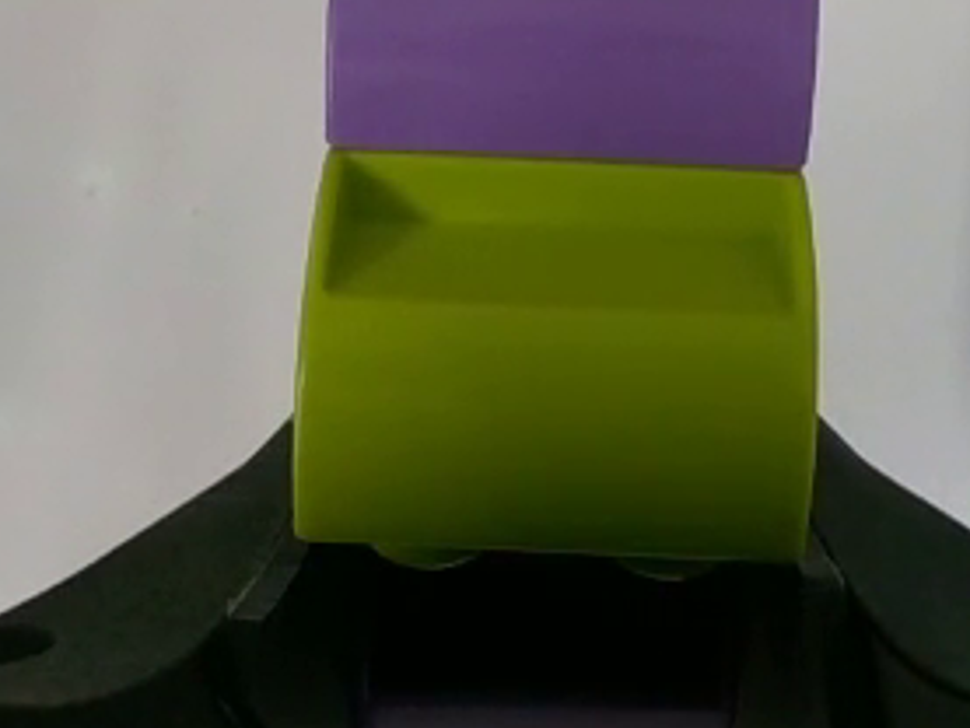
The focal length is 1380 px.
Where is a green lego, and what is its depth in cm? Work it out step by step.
Pixel: (558, 355)
Edge pixels: (302, 346), (813, 368)
Apparent size = √((813 − 302)² + (368 − 346)²) = 511 px
True size ≈ 3.1 cm
Depth = focal length × true size / apparent size = 1380 × 3.1 / 511 = 8.4 cm
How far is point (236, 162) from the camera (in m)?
0.51
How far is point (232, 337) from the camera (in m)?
0.49
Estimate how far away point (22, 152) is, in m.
0.62
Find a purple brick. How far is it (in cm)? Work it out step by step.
Pixel: (590, 36)
Edge pixels: (330, 5), (812, 28)
Apparent size = √((812 − 330)² + (28 − 5)²) = 483 px
True size ≈ 3.1 cm
Depth = focal length × true size / apparent size = 1380 × 3.1 / 483 = 8.9 cm
